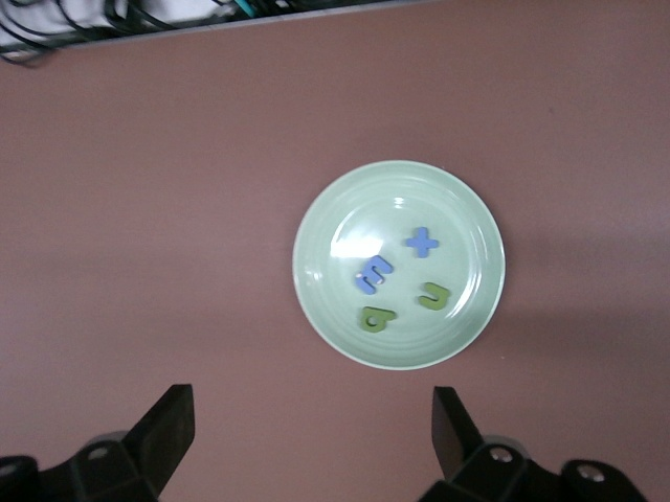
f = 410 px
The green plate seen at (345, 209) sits 41 centimetres from the camera.
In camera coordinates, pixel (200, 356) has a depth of 46 centimetres.
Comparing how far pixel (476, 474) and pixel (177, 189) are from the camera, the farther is pixel (177, 189).
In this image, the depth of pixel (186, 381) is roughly 46 centimetres.
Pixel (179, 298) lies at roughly 46 centimetres from the camera.
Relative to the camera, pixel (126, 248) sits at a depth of 47 centimetres.
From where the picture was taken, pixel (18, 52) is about 50 centimetres away.
